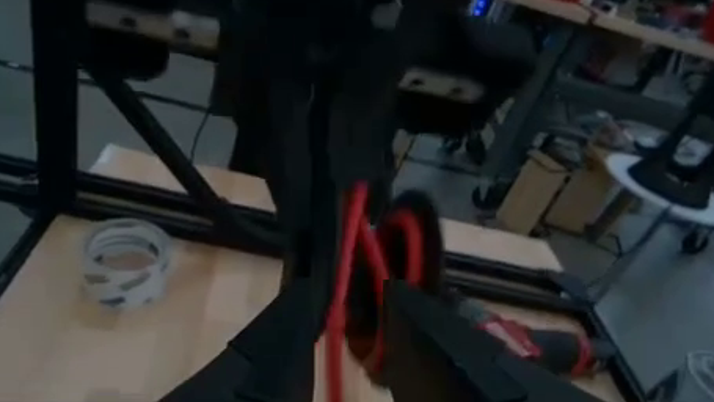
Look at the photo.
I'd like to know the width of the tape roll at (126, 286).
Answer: Roughly 87mm.
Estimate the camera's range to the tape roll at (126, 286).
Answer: 525mm or so.
